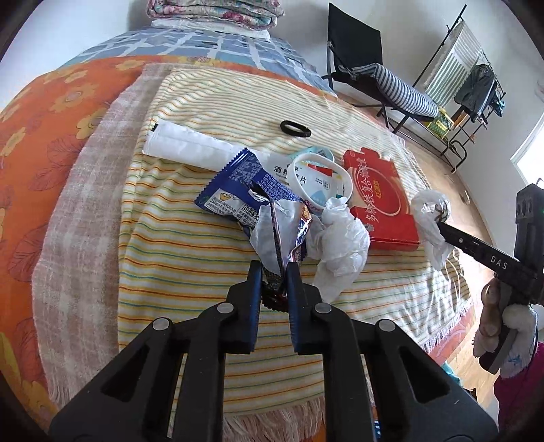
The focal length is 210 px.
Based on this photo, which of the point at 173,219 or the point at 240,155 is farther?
the point at 240,155

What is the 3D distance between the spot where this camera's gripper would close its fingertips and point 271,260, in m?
0.017

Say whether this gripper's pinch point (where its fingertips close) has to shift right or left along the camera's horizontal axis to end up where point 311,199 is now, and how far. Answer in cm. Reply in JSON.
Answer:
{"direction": "right", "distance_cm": 3.4}

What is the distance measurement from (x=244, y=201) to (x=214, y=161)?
5.0 centimetres

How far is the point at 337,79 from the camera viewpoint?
93.0 centimetres

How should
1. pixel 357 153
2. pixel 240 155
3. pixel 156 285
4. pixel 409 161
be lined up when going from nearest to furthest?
1. pixel 156 285
2. pixel 240 155
3. pixel 357 153
4. pixel 409 161

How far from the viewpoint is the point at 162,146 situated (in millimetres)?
155

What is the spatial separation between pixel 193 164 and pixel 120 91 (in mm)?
235

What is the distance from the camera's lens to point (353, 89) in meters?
1.549

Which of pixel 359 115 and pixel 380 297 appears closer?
pixel 380 297

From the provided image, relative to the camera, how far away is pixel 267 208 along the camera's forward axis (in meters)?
0.131

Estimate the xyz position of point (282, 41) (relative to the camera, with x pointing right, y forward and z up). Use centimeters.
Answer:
(6.4, 103.6, 114.5)

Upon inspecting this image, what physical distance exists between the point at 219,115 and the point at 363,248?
0.214m

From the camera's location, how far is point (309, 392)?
109mm

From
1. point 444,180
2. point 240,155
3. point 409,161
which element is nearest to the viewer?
point 240,155

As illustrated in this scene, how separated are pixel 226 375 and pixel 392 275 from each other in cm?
18.7

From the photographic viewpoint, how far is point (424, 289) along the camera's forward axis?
20.2 cm

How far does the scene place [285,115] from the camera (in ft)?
0.928

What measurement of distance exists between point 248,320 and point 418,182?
453mm

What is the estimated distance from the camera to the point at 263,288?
0.115 meters

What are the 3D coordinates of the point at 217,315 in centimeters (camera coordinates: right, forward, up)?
(-2.1, 7.2, -3.9)

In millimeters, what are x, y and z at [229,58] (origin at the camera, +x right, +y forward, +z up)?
(-129, 484, 461)

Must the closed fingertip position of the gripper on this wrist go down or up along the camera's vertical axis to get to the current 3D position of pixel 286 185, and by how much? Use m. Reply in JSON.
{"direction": "up", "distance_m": 0.061}

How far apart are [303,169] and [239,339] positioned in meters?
0.165

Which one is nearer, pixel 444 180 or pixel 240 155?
pixel 240 155

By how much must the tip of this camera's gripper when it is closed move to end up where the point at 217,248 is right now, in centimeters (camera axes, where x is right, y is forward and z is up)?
(-3.9, 1.5, 1.1)

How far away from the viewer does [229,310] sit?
2.94 inches
